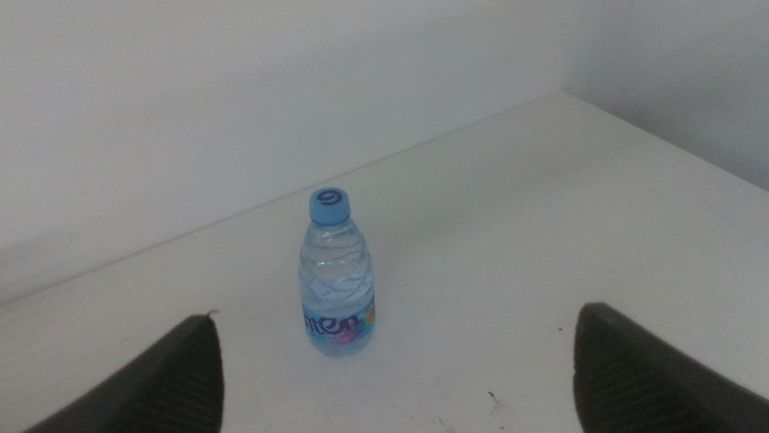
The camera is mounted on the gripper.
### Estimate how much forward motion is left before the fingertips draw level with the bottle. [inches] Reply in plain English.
12 in or so.

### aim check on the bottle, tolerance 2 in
no

